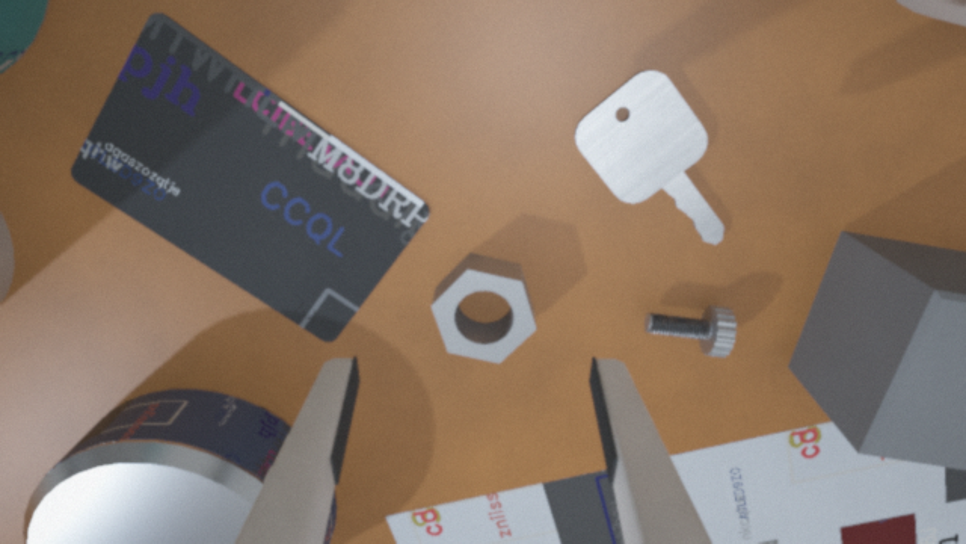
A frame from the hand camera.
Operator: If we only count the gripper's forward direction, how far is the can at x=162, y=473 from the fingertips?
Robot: 1.5 cm
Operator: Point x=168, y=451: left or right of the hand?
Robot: left
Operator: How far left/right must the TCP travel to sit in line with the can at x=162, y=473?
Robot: left by 8.4 cm
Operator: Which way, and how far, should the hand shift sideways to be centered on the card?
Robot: left by 6.3 cm
